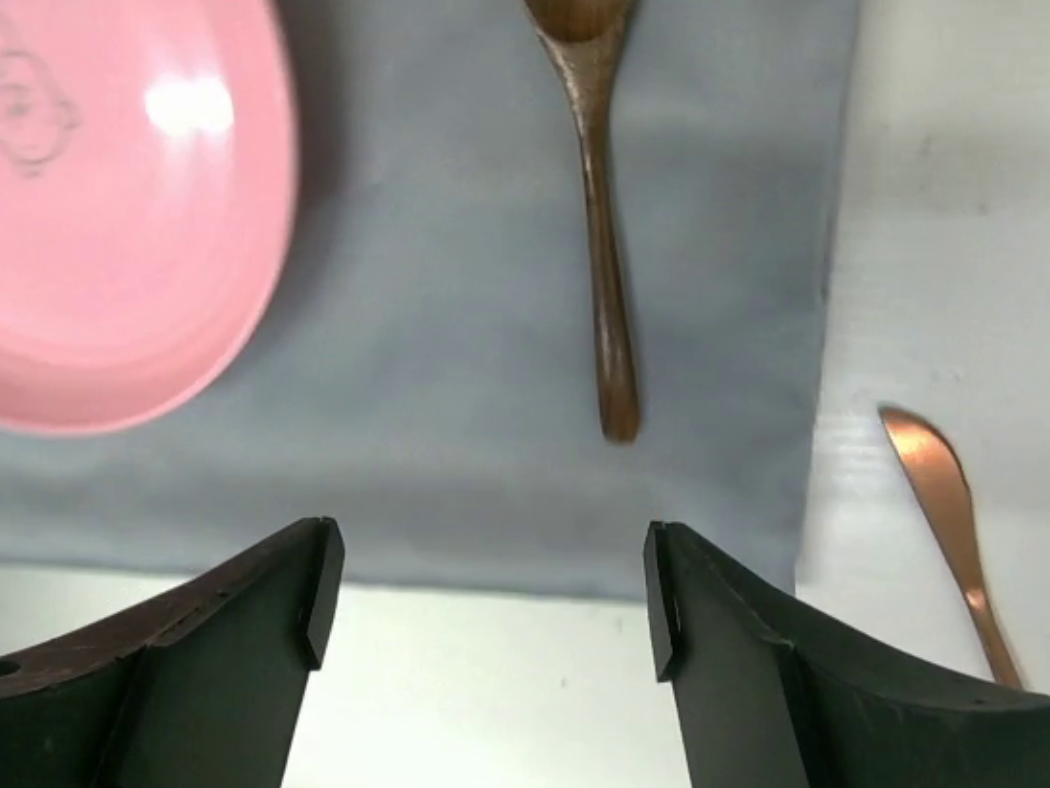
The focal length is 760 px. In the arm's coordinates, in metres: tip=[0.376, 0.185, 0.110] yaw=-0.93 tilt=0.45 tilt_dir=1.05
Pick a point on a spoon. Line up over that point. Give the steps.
Spoon: at (581, 20)
Spot straight below the gripper: (558, 374)
Error right in the image ≈ 0.005 m
Error up in the image ≈ 0.095 m
Image right, in the arm's axes = (cos(yaw), sin(yaw)) = (cos(-0.93), sin(-0.93)) = (0.598, -0.802)
Image up, in the arm's axes = (-sin(yaw), cos(yaw)) = (0.802, 0.598)
Move = error right × image right + error up × image up = 0.005 × (0.598, -0.802) + 0.095 × (0.802, 0.598) = (0.079, 0.053) m
Target = tip + move = (0.376, 0.185) + (0.079, 0.053) = (0.455, 0.238) m
Distance to move = √(0.079² + 0.053²) = 0.095 m
Lined up before the move (within 0.02 m)? 0.095 ≥ 0.02, so no
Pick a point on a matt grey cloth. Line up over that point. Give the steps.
Matt grey cloth: at (410, 394)
Spot straight below the gripper: (558, 374)
Error right in the image ≈ -0.047 m
Error up in the image ≈ -0.009 m
Image right, in the arm's axes = (cos(yaw), sin(yaw)) = (cos(-0.93), sin(-0.93)) = (0.598, -0.802)
Image up, in the arm's axes = (-sin(yaw), cos(yaw)) = (0.802, 0.598)
Move = error right × image right + error up × image up = -0.047 × (0.598, -0.802) + (-0.009) × (0.802, 0.598) = (-0.035, 0.032) m
Target = tip + move = (0.376, 0.185) + (-0.035, 0.032) = (0.341, 0.217) m
Distance to move = √((-0.035)² + 0.032²) = 0.047 m
Lined up before the move (within 0.02 m)? 0.047 ≥ 0.02, so no
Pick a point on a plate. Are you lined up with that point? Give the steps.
Plate: at (94, 160)
Spot straight below the gripper: (558, 374)
Error right in the image ≈ -0.140 m
Error up in the image ≈ 0.060 m
Image right, in the arm's axes = (cos(yaw), sin(yaw)) = (cos(-0.93), sin(-0.93)) = (0.598, -0.802)
Image up, in the arm's axes = (-sin(yaw), cos(yaw)) = (0.802, 0.598)
Move = error right × image right + error up × image up = -0.140 × (0.598, -0.802) + 0.060 × (0.802, 0.598) = (-0.036, 0.148) m
Target = tip + move = (0.376, 0.185) + (-0.036, 0.148) = (0.340, 0.333) m
Distance to move = √((-0.036)² + 0.148²) = 0.152 m
Lined up (within 0.02 m)? 0.152 ≥ 0.02, so no
